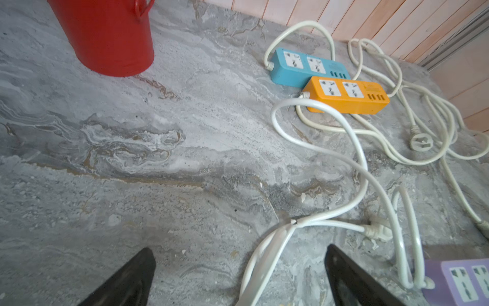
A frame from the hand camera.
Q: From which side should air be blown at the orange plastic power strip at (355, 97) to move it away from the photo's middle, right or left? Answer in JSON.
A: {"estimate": "left"}
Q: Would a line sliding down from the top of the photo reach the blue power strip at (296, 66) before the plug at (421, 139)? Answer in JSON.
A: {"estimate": "yes"}
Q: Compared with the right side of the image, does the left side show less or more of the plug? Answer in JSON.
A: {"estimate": "less"}
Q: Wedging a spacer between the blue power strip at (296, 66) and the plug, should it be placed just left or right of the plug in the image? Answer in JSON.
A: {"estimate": "left"}
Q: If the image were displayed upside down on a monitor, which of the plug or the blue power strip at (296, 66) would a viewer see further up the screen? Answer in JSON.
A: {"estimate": "the plug"}
